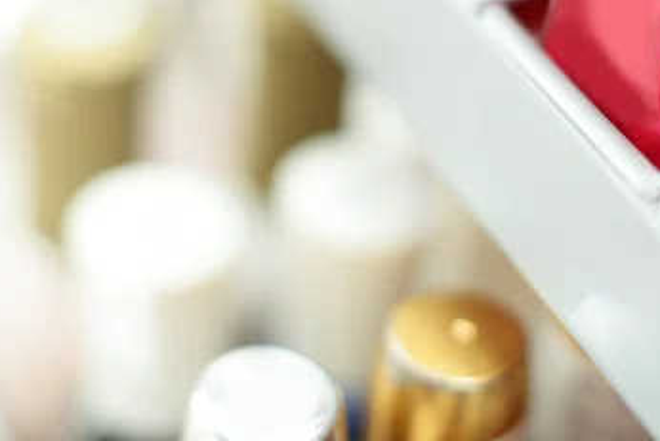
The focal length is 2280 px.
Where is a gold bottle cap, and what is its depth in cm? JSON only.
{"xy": [92, 39], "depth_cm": 33.0}
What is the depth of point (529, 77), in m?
0.240
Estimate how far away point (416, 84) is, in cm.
26.1
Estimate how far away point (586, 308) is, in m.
0.235
